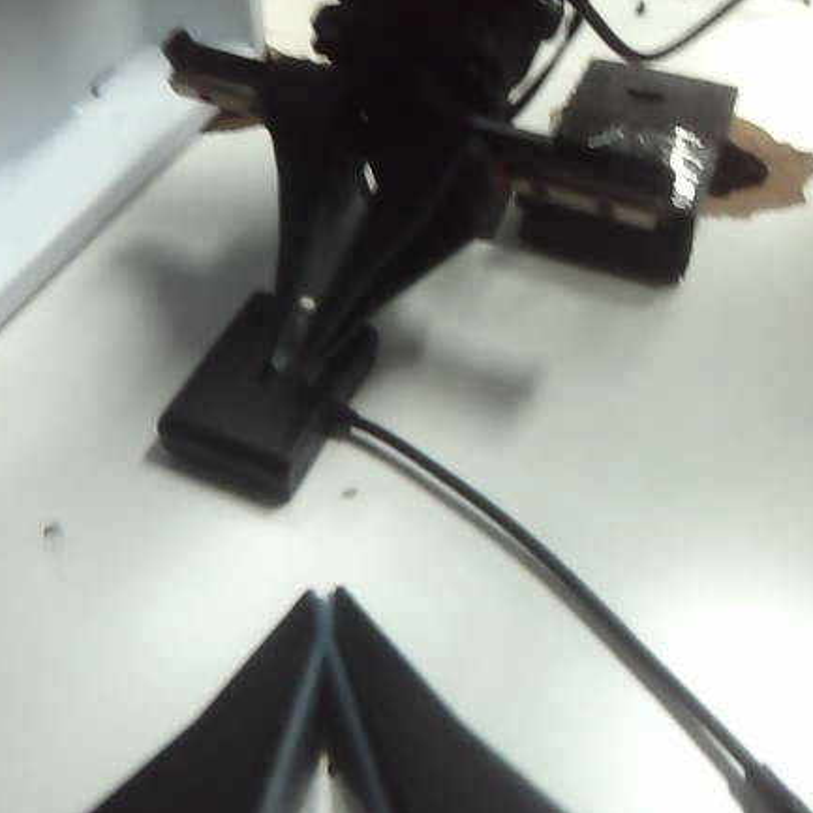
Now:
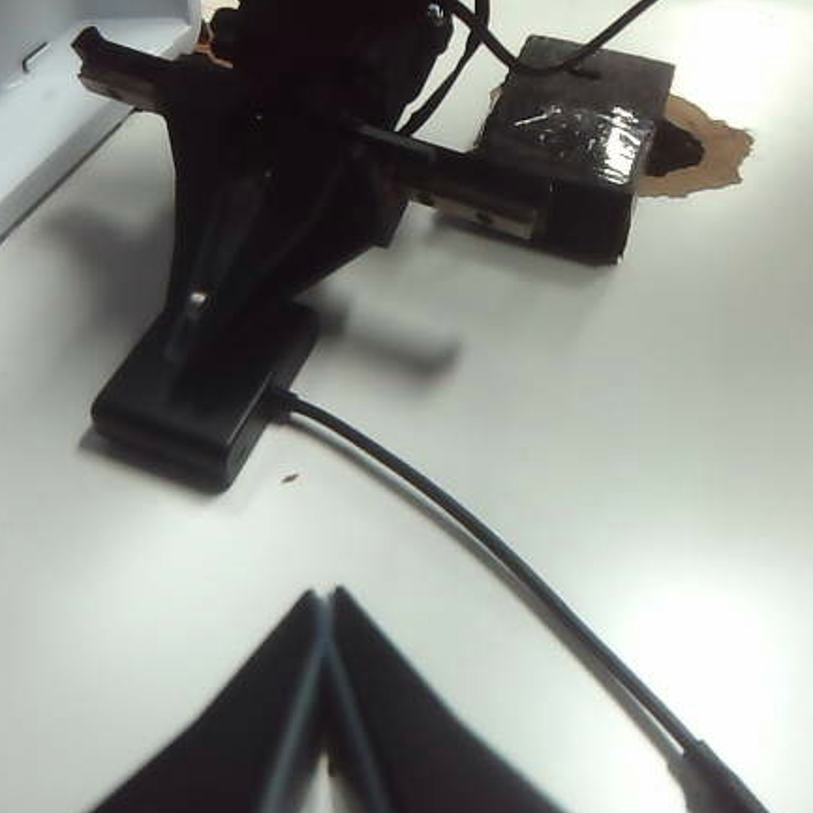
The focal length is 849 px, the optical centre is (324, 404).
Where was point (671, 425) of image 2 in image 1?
[734, 447]
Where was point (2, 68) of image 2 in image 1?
[72, 94]
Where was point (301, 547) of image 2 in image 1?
[360, 562]
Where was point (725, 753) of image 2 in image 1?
[790, 781]
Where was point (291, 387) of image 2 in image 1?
[350, 402]
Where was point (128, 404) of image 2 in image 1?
[195, 418]
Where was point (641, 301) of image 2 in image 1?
[703, 322]
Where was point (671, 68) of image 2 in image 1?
[733, 91]
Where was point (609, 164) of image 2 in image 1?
[675, 186]
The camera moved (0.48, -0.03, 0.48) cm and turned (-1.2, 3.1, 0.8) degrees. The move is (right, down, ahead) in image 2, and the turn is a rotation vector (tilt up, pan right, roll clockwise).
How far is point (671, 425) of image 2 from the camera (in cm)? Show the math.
In image 1: (734, 447)
Lens distortion: small
With the camera's turn undone = (734, 447) rotated by (1.2, -3.1, -0.8) degrees = (679, 423)
Parallax in x = 679 - 671 = 8 px, too small to triangulate
Depth ≈ 29.1 cm
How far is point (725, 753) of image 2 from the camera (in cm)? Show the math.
In image 1: (790, 781)
Lens distortion: small
With the camera's turn undone = (790, 781) rotated by (1.2, -3.1, -0.8) degrees = (733, 744)
Parallax in y = 744 - 753 = -9 px, too small to triangulate
Depth ≈ 22.5 cm
